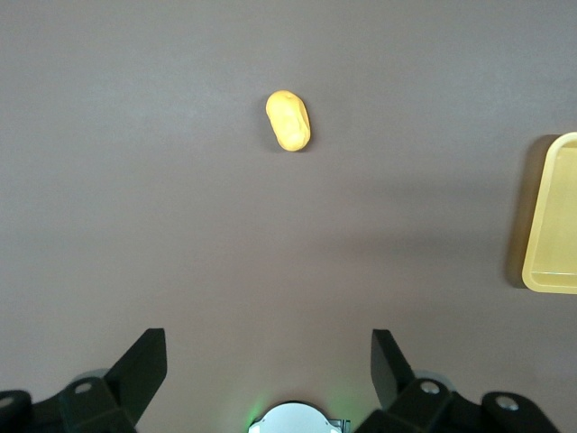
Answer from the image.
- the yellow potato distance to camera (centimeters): 50.0
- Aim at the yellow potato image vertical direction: up
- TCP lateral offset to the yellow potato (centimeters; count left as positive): -0.8
